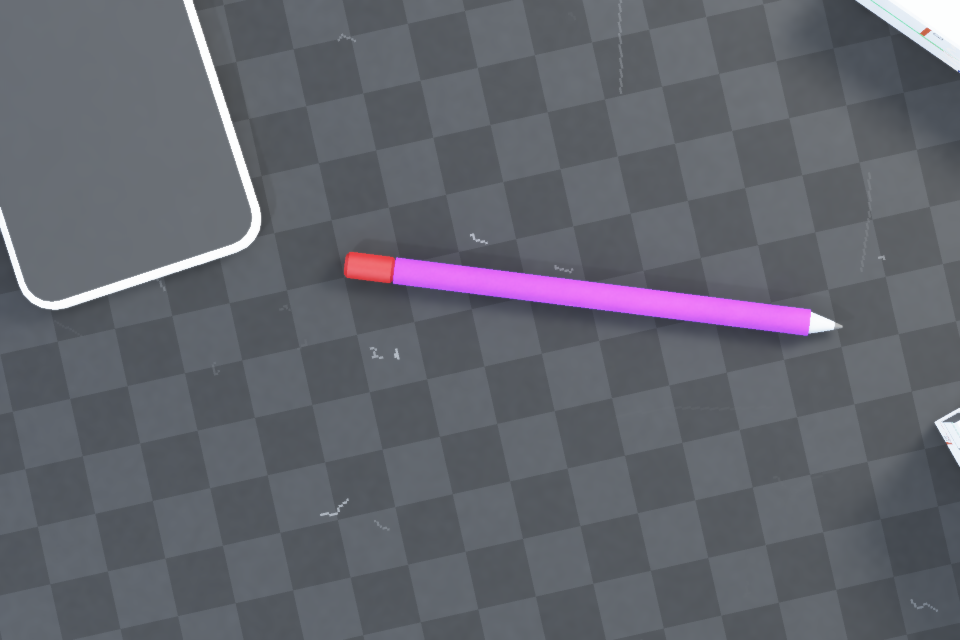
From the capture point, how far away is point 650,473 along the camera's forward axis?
2.591 ft

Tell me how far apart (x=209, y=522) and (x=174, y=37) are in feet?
0.467

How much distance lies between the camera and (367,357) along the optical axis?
79.1cm

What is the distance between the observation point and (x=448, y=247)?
792 millimetres

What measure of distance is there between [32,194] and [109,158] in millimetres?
25

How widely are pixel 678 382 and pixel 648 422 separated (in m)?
0.015

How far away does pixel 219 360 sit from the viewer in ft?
2.595

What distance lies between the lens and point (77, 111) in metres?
0.785

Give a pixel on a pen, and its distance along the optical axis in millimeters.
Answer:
[585, 294], 784 millimeters

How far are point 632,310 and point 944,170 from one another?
0.333 feet

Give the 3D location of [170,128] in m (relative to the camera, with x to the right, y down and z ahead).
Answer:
(-0.090, -0.056, 0.785)

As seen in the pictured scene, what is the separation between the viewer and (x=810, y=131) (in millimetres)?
793

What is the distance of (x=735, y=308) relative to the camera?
0.784 m

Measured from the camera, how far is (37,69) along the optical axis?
2.576ft

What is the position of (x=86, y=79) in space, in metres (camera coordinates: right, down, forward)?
(-0.115, -0.070, 0.785)
